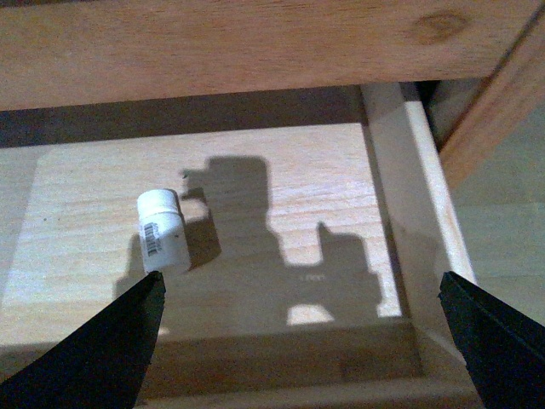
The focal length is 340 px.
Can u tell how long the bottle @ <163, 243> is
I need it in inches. approximately 2.3 inches
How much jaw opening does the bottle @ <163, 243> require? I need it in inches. approximately 1.1 inches
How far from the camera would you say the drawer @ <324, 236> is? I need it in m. approximately 0.249 meters
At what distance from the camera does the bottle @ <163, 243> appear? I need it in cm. approximately 22.0 centimeters
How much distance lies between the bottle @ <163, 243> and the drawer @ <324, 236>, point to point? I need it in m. approximately 0.113 meters
